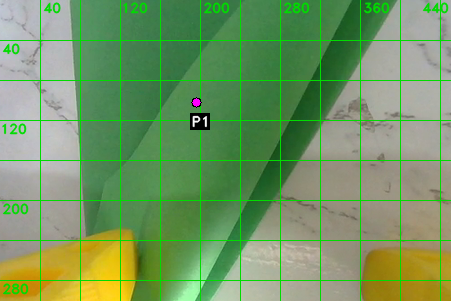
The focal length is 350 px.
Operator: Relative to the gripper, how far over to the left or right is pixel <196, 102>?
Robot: 1.5 cm to the left
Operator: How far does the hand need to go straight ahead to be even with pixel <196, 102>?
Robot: 0.7 cm
